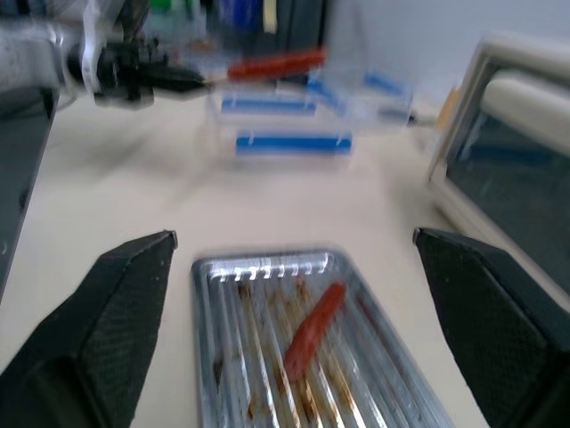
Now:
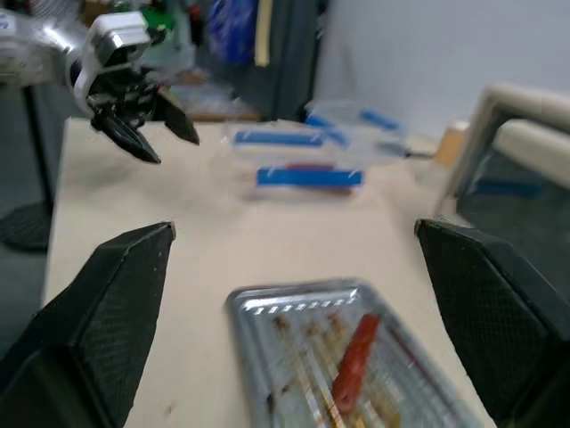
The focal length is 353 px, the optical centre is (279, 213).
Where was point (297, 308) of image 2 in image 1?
[264, 276]
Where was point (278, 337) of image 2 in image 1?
[238, 305]
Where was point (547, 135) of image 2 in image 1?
[540, 91]
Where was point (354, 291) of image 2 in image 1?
[327, 259]
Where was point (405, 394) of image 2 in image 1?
[363, 364]
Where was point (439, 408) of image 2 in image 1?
[394, 379]
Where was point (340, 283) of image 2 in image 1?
[312, 250]
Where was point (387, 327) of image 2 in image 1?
[356, 297]
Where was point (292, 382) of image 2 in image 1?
[246, 348]
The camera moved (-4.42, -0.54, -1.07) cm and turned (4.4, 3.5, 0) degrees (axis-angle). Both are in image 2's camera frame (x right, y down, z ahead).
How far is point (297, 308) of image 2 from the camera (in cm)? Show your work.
Match in image 1: (264, 276)
Lens distortion: small
Corrected for the turn = (264, 276) rotated by (-4.4, -3.5, 0) degrees = (242, 305)
Shift in x = 242 - 297 = -55 px
Pixels from centre = 242 - 279 = -37 px
Depth = (focal length · move right - pixels from centre · move ahead) / shift = (353 · (-4.42) - (-37) · (-1.07)) / (-55) = (-1560.26 - 39.59) / (-55) = -1599.85 / (-55) = 29.1 cm
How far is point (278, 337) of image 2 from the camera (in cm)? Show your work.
Match in image 1: (238, 305)
Lens distortion: small
Corrected for the turn = (238, 305) rotated by (-4.4, -3.5, 0) degrees = (215, 336)
Shift in x = 215 - 278 = -63 px
Pixels from centre = 215 - 279 = -64 px
Depth = (focal length · move right - pixels from centre · move ahead) / shift = (353 · (-4.42) - (-64) · (-1.07)) / (-63) = (-1560.26 - 68.48) / (-63) = -1628.74 / (-63) = 25.9 cm
